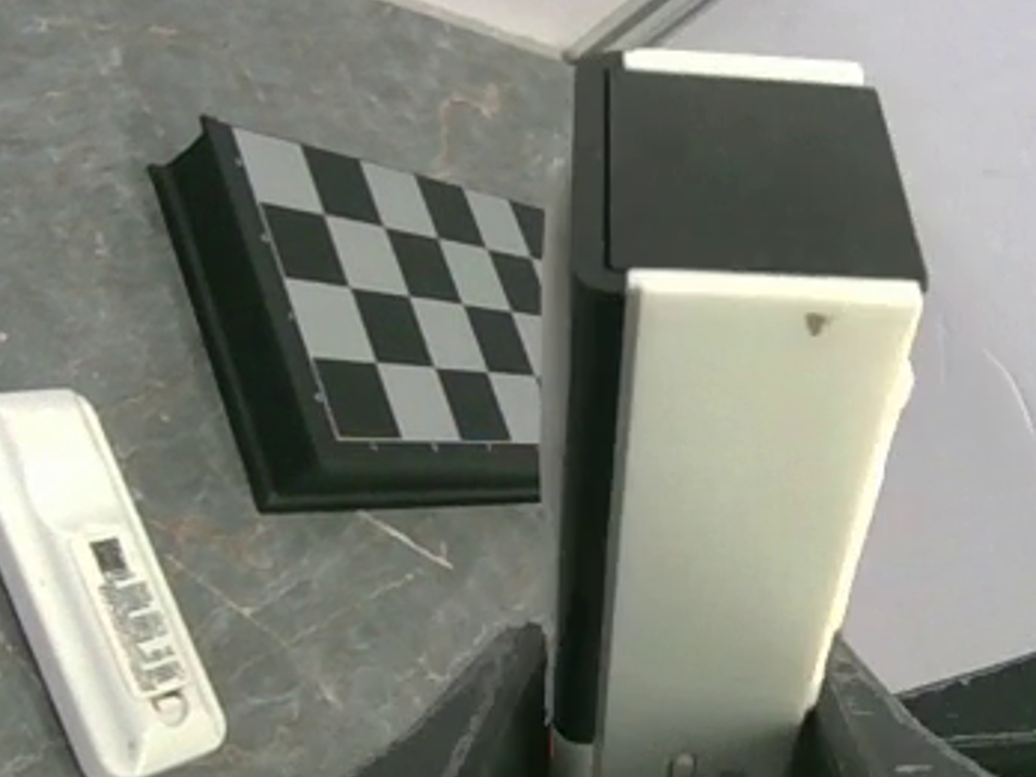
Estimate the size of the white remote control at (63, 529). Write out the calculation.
Real size ≈ 13.0 cm
Edges: (6, 393), (164, 769)
Apparent size = √((164 − 6)² + (769 − 393)²) = 408 px
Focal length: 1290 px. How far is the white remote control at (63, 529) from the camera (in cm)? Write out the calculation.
Distance = focal length × real size ÷ apparent size = 1290 × 13.0 ÷ 408 = 41.1 cm
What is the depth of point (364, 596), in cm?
52.3
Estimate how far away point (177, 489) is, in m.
0.470
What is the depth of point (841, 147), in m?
0.092
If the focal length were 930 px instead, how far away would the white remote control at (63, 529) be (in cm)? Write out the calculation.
Distance = focal length × real size ÷ apparent size = 930 × 13.0 ÷ 408 = 29.6 cm
